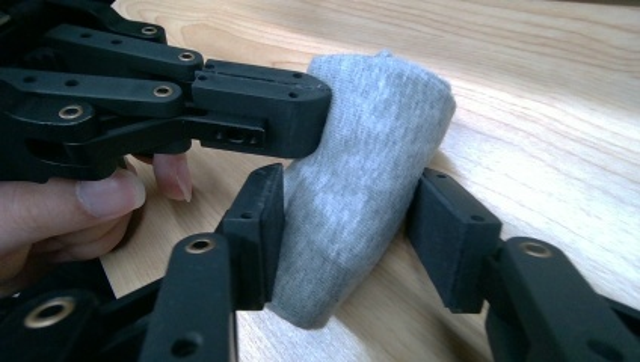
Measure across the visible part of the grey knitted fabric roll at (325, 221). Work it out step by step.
True span: about 7.2 cm
Opposite edges: (285, 317), (395, 57)
Span in pixels = sqrt((395 - 285)^2 + (317 - 57)^2) = 282 px
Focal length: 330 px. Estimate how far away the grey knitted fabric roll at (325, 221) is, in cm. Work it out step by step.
Distance = focal length * true span / span in pixels = 330 * 7.2 / 282 = 8.4 cm
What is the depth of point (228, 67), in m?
0.10
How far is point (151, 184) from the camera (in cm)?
17.9
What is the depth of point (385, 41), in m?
0.16
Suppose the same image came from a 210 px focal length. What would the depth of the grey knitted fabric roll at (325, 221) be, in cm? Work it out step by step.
Distance = focal length * true span / span in pixels = 210 * 7.2 / 282 = 5.4 cm
